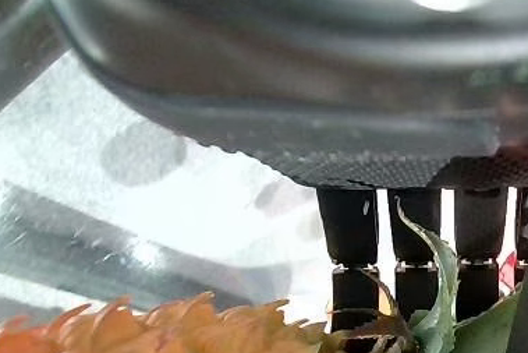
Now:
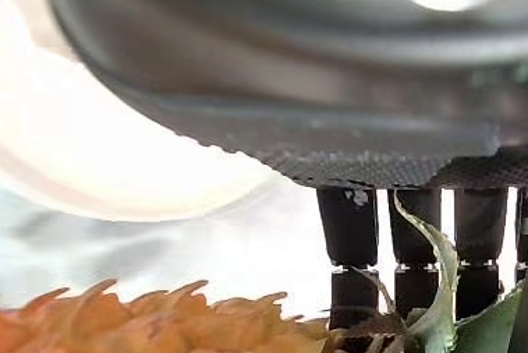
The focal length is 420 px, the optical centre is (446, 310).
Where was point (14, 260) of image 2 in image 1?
[289, 226]
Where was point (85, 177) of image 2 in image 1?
hidden
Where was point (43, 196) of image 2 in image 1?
hidden
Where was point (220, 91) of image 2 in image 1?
on the gripper
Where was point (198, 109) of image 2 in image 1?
on the gripper
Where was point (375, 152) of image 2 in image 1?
on the gripper
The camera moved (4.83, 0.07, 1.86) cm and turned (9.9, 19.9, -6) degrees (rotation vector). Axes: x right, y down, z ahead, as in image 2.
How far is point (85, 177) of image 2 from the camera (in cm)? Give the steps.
Same point in image 1: hidden, so can't triangulate
Depth by eye ≈ 25.5 cm
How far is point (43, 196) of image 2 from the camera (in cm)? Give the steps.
Same point in image 1: hidden, so can't triangulate
Depth by eye ≈ 24.2 cm
